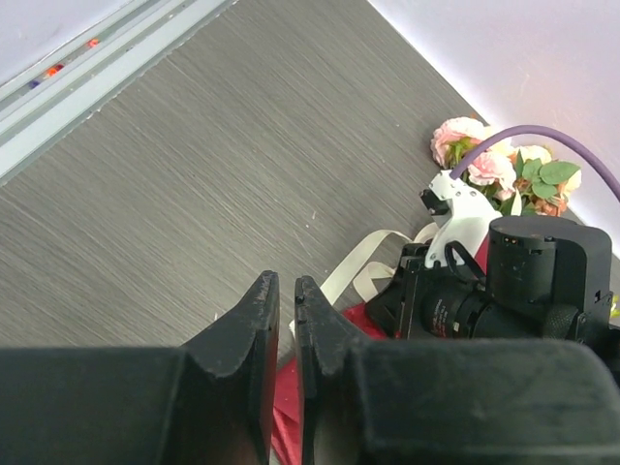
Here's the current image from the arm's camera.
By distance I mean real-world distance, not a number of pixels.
The segment joining the spot at (29, 220) and the spot at (288, 308) has a length of 25.5 centimeters.
The distance between the lens and the spot at (343, 247) is 49.8 centimeters.
The spot at (29, 220) sits 34.9 centimeters from the camera.
For the spot at (346, 273) versus the spot at (497, 315), closer to the camera is the spot at (497, 315).
The distance between the lens and the spot at (105, 200) is 38.4 centimeters.
The direct distance between the spot at (346, 273) and the spot at (497, 315) works out to 20.4 centimeters.
